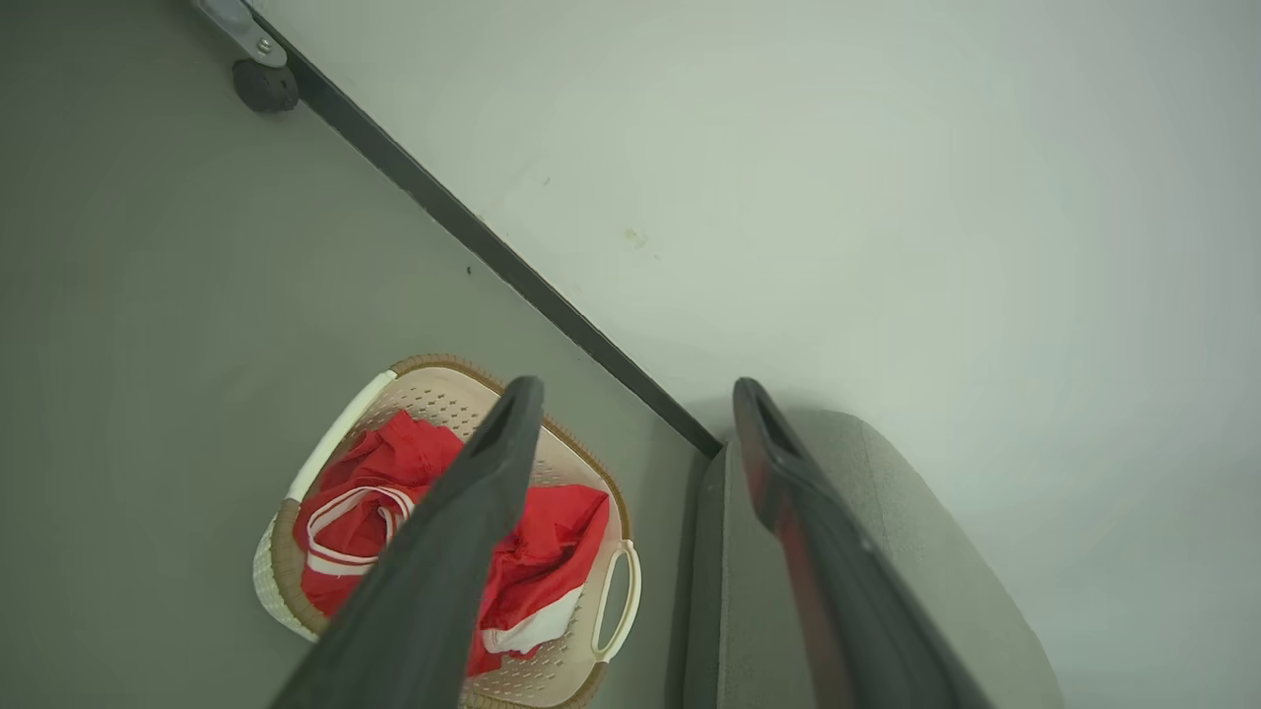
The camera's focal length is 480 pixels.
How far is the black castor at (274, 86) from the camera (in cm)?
51.0
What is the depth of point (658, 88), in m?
0.518
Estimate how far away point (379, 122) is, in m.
0.592
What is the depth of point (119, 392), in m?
0.354
